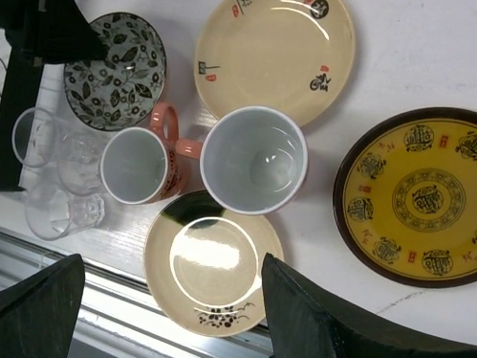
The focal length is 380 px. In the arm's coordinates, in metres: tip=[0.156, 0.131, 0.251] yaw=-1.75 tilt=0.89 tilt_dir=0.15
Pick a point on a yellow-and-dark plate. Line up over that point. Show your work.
Yellow-and-dark plate: pixel (416, 195)
Where the gripper would land: (272, 225)
Offset right in the picture ≈ 0.124 m
Offset up in the picture ≈ 0.029 m
Picture right, in the arm's axes = (cos(yaw), sin(yaw)) = (cos(-1.75), sin(-1.75)) = (-0.178, -0.984)
Picture up, in the arm's axes = (-sin(yaw), cos(yaw)) = (0.984, -0.178)
Move = offset right · picture right + offset up · picture up = 0.124 · (-0.178, -0.984) + 0.029 · (0.984, -0.178) = (0.006, -0.127) m
New position = tip + move = (0.156, 0.131) + (0.006, -0.127) = (0.162, 0.004) m
Distance to move = √(0.006² + (-0.127)²) = 0.127 m
Lined up to begin with (within 0.02 m)? 0.127 ≥ 0.02, so no
